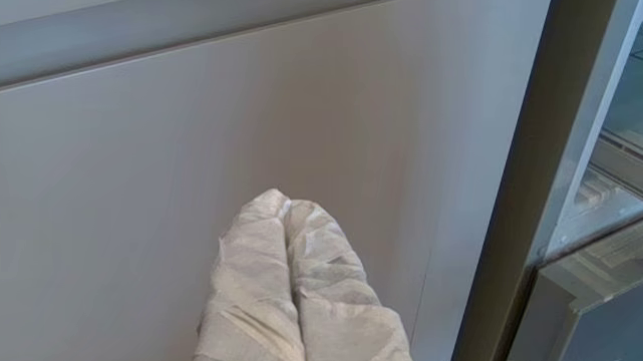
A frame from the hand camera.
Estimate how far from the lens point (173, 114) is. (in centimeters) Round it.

36 centimeters

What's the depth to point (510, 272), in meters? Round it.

0.76 meters

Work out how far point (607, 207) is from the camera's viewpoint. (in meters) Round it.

0.78 meters

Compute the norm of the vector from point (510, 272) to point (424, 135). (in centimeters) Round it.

30 centimeters

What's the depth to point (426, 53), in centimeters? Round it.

47 centimeters

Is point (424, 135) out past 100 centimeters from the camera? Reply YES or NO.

NO

